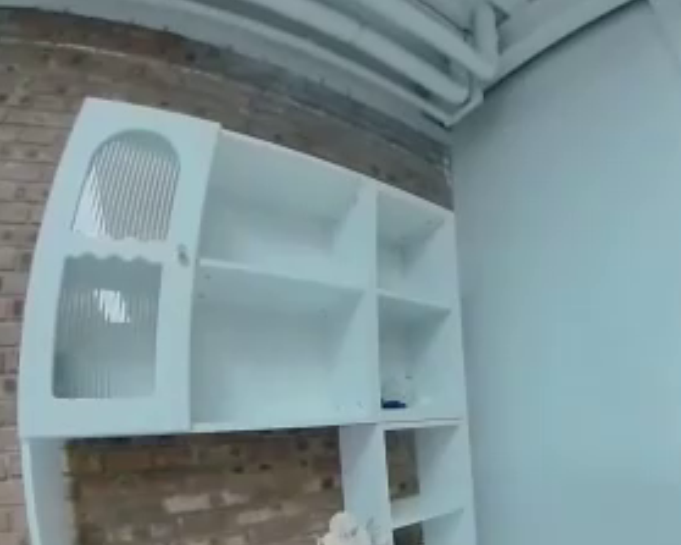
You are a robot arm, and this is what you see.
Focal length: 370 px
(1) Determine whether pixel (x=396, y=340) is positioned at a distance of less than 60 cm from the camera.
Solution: no
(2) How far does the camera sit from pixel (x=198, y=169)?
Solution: 83.7 cm
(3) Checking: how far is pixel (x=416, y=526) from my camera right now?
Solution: 97.8 cm
